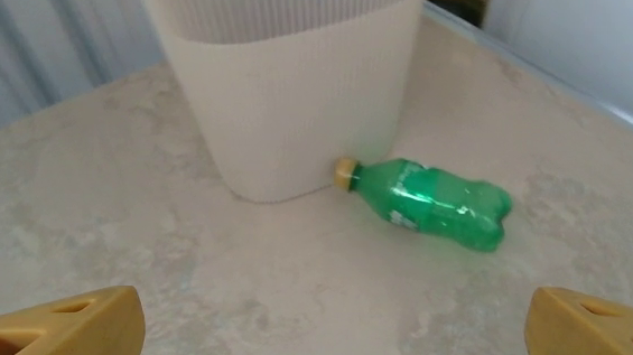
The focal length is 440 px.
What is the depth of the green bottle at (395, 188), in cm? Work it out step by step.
Actual size ≈ 15.6 cm
Endpoints: (336, 170), (501, 222)
Size in the image = √((501 - 336)² + (222 - 170)²) = 173 px
Distance = focal length · actual size / size in the image = 440 · 15.6 / 173 = 39.7 cm
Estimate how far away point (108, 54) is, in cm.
64.3
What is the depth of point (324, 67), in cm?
34.8
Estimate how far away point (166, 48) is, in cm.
32.9
